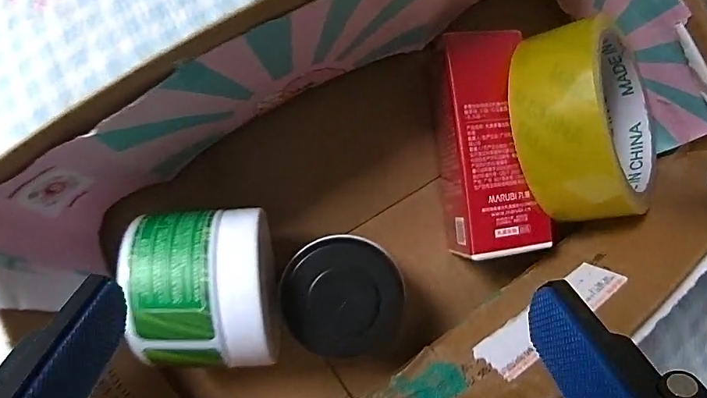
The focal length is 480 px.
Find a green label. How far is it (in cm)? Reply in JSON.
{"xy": [197, 285], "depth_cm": 16.9}
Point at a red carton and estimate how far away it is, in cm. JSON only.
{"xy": [486, 152], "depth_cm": 20.9}
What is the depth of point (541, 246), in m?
0.204
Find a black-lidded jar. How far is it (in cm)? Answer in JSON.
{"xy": [342, 304], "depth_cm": 19.3}
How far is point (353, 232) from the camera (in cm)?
24.3
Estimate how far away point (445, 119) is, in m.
0.230
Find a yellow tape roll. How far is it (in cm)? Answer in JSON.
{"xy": [572, 121], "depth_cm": 17.7}
